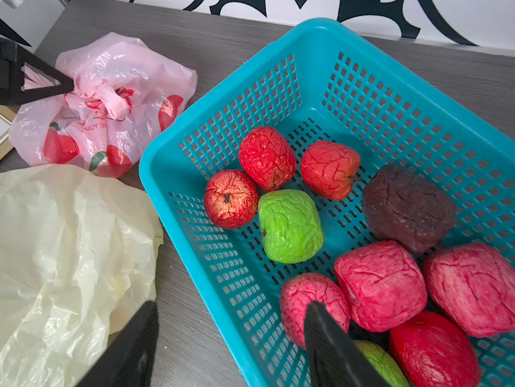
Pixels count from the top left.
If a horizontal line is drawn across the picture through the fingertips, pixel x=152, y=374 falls below it.
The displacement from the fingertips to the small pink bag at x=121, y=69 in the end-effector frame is 159 millimeters left, 46 millimeters up and 295 millimeters forward.
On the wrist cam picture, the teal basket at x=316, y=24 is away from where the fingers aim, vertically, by 95 millimeters up.
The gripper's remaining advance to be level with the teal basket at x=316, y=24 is 248 millimeters.
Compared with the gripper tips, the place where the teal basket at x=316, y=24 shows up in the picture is higher.
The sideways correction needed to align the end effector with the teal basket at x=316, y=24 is 83 millimeters right.
